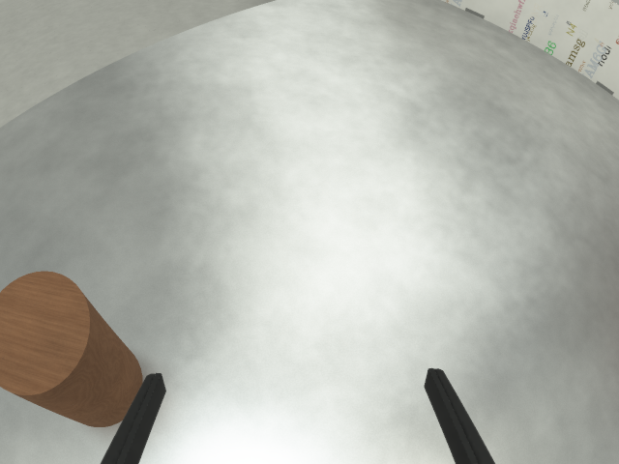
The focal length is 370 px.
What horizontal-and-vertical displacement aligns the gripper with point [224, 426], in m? left 0.036 metres; down 0.092 metres
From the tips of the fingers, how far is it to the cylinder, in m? roughly 0.094 metres
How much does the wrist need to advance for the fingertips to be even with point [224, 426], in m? roughly 0.064 metres
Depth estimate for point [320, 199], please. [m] roughly 0.285 metres
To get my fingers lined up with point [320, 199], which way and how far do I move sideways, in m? right 0.022 metres
